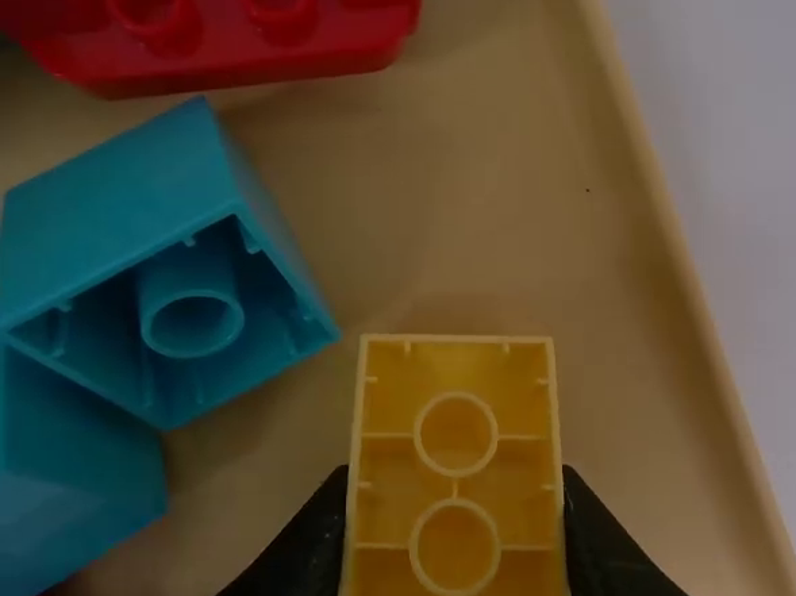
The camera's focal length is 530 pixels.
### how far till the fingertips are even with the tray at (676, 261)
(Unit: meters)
Around 0.025 meters to go.

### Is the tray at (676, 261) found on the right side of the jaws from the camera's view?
Yes.

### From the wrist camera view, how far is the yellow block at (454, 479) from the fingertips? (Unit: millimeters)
17 millimeters from the fingertips.

